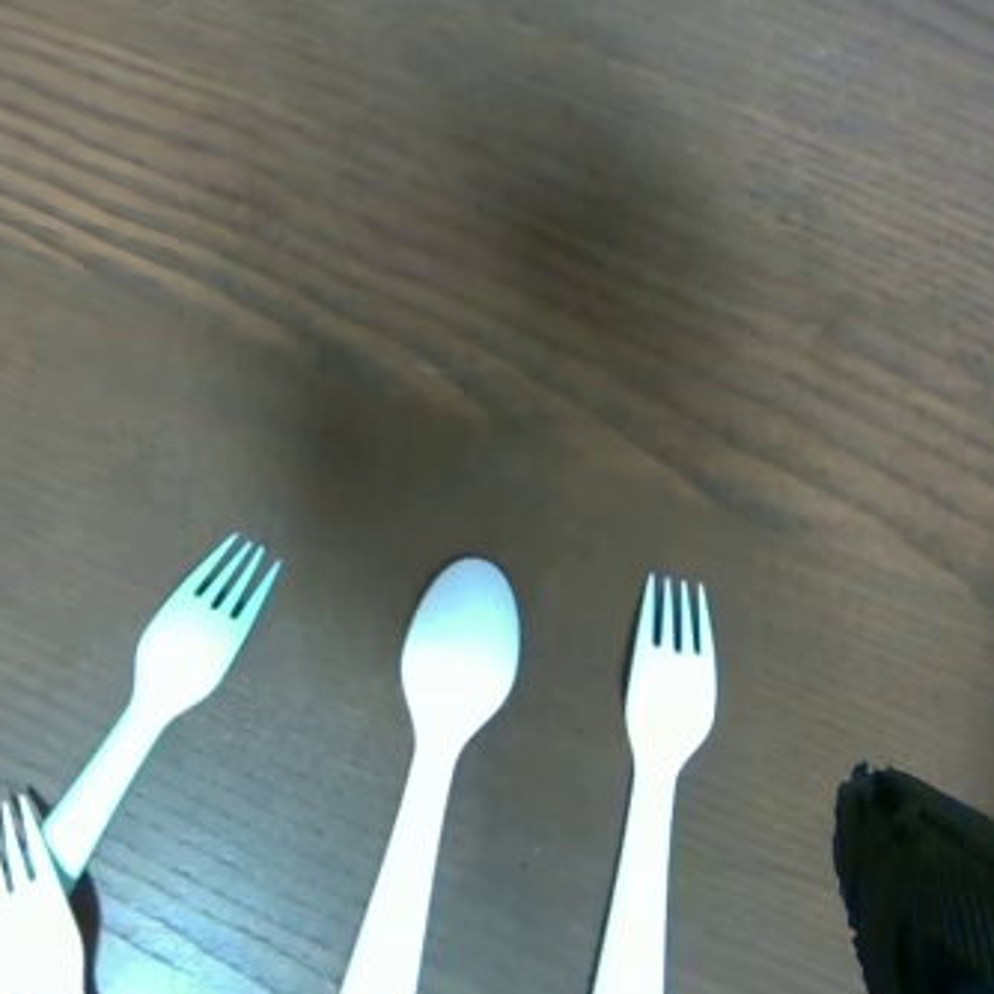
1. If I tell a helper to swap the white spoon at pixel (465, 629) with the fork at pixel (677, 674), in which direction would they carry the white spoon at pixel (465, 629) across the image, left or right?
right
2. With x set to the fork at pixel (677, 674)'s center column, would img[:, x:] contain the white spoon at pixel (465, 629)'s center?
no
